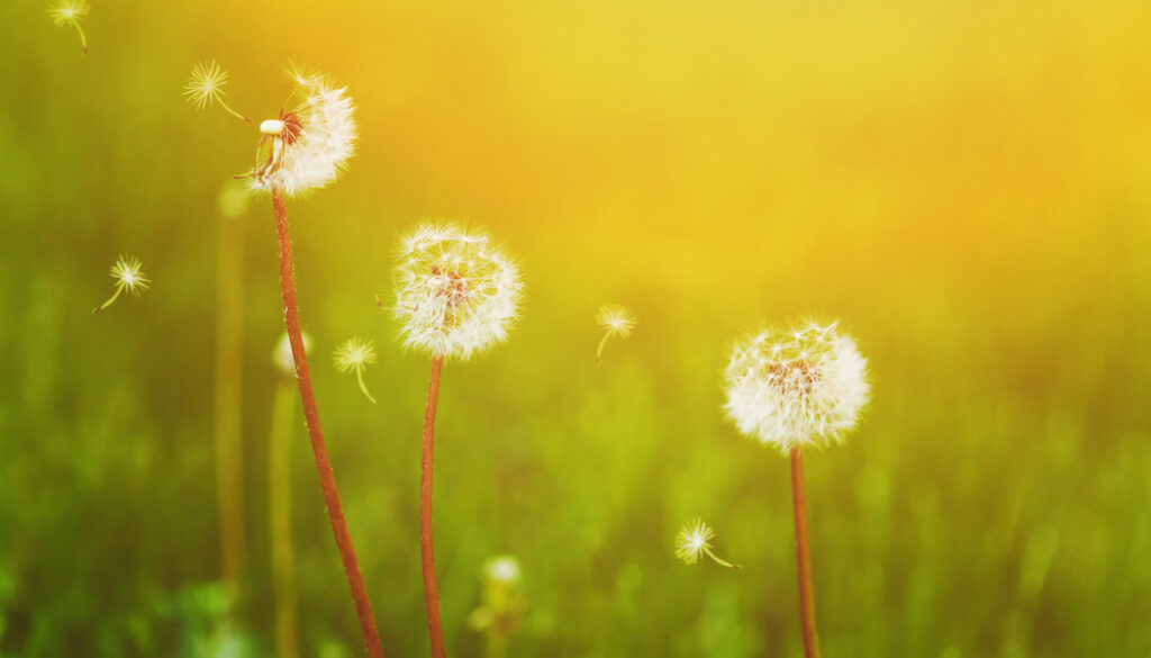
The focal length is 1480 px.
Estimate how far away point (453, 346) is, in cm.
42.9
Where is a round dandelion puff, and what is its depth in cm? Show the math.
Location: (797, 385)
Opposite edges: (727, 397), (866, 373)
Size in pixels = √((866 − 727)² + (397 − 373)²) = 141 px
Actual size ≈ 4.3 cm
Distance = focal length × actual size ÷ size in pixels = 1480 × 4.3 ÷ 141 = 45.1 cm
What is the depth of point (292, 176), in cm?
40.9
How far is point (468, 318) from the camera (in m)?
0.432
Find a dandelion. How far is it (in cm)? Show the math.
Location: (305, 138)
Opposite edges: (273, 192), (337, 88)
Size in pixels = √((337 − 273)² + (192 − 88)²) = 122 px
Actual size ≈ 3.5 cm
Distance = focal length × actual size ÷ size in pixels = 1480 × 3.5 ÷ 122 = 42.5 cm
